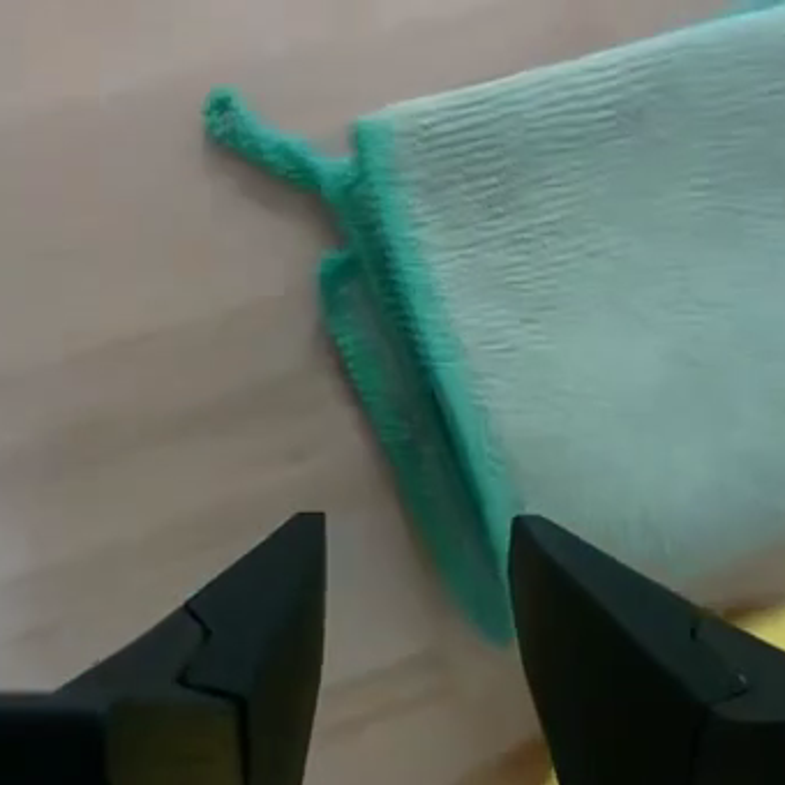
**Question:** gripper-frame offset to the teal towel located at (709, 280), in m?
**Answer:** right 0.064, up 0.030, forward 0.065

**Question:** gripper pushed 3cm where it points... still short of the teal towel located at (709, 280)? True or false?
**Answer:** true

